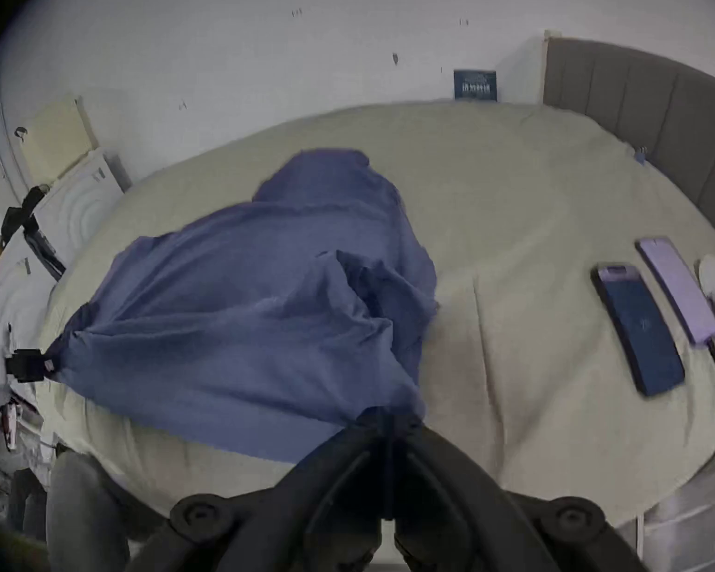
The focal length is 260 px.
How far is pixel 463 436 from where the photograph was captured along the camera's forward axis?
150 millimetres

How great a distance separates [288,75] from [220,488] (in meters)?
1.224

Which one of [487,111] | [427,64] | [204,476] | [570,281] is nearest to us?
[204,476]

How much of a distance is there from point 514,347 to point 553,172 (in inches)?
12.64

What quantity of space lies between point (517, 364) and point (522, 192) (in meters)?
0.250

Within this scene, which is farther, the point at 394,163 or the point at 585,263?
the point at 394,163

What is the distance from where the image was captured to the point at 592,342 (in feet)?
0.526

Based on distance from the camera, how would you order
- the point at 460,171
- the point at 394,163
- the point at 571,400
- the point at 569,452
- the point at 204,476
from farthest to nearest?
the point at 394,163 > the point at 460,171 > the point at 204,476 > the point at 571,400 > the point at 569,452

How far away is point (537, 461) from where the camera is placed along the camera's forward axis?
12.3 centimetres

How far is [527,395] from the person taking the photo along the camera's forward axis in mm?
155

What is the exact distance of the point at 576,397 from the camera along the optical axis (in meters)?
0.140

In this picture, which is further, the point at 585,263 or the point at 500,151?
the point at 500,151

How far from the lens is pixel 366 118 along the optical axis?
0.704m

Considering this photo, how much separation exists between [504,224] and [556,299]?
111 mm

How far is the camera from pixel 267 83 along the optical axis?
0.853 meters

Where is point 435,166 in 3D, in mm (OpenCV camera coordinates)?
(120, -192, 381)

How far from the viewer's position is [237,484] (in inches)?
6.35

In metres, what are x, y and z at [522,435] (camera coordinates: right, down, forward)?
(0.111, 0.104, 0.137)

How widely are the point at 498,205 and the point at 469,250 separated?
0.313ft

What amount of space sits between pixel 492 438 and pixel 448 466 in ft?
0.389

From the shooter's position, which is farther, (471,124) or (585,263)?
(471,124)

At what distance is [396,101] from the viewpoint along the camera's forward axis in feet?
2.911

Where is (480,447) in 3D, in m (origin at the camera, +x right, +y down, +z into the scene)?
(0.080, 0.110, 0.142)
